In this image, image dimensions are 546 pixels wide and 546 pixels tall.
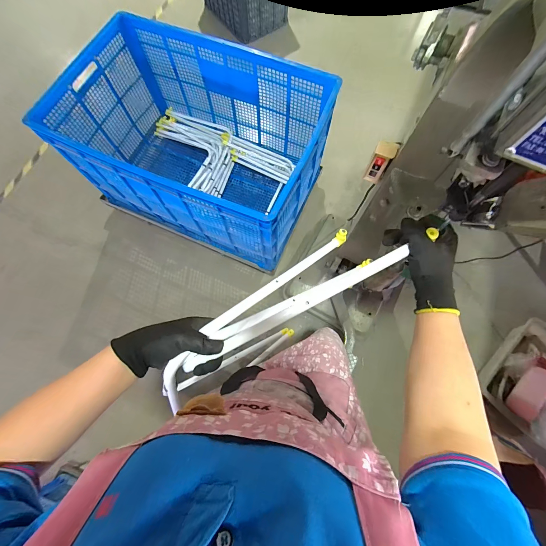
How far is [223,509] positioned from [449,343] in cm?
30.4

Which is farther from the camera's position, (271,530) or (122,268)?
(122,268)

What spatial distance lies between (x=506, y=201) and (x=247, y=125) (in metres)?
1.426

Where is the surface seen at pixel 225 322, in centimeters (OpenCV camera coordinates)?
(-7.2, 7.5, 40.6)

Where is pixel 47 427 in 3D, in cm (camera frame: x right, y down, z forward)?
(-24.9, 17.0, 29.7)

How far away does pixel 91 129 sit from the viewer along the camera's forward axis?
1.221m

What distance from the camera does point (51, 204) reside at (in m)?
1.389

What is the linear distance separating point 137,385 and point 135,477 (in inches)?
13.58

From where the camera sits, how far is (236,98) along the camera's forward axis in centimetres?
133.2

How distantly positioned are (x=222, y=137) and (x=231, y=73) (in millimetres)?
342

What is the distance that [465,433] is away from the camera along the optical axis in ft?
0.916

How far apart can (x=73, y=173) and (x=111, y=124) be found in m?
0.364

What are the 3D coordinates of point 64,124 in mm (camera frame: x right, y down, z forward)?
(-849, -606, 1086)

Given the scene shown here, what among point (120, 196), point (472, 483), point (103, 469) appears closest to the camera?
point (103, 469)

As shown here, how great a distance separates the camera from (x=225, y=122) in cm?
149.7

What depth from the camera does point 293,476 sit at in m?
0.183

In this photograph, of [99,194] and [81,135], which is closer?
[81,135]

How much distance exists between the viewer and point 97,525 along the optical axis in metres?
0.164

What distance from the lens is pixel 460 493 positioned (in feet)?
0.741

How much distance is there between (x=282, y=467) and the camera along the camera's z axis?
18.9cm

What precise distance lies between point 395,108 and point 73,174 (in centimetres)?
180.3

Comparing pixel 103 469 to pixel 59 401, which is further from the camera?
pixel 59 401

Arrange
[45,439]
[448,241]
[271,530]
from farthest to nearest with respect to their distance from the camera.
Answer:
[448,241], [45,439], [271,530]
